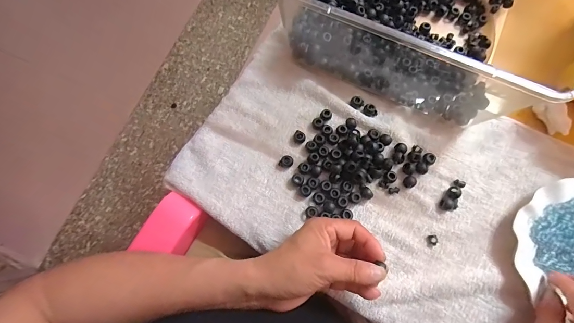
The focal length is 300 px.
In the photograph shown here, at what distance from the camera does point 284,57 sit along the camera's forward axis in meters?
0.422

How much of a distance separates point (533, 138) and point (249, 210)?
0.372 m

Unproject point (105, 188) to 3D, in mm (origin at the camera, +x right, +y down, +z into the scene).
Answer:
(-524, 79, 871)

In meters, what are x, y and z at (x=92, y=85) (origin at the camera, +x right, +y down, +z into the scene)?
(-0.476, -0.187, 0.737)

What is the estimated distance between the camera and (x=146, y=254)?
0.321m

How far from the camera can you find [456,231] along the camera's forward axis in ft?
1.196

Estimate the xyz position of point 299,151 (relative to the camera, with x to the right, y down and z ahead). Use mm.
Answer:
(17, -13, 391)

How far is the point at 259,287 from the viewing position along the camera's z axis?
0.930 ft

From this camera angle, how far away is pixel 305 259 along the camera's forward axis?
11.19 inches

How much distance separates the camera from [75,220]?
83.3 cm

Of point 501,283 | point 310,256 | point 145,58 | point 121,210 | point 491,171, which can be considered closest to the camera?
point 310,256

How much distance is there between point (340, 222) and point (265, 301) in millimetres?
109

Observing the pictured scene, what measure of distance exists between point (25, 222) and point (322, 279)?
1164 millimetres

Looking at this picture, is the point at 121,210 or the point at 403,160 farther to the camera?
the point at 121,210

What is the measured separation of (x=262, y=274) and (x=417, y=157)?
0.789 ft

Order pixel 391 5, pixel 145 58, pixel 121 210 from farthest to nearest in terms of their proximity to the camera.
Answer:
pixel 145 58
pixel 121 210
pixel 391 5

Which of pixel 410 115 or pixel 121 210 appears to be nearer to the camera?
pixel 410 115

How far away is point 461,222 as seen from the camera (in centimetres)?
36.7

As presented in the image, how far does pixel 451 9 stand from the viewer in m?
0.437

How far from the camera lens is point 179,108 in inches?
37.36

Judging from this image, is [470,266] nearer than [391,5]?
Yes

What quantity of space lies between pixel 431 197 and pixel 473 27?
0.262 metres

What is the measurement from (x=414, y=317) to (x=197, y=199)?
0.287 m
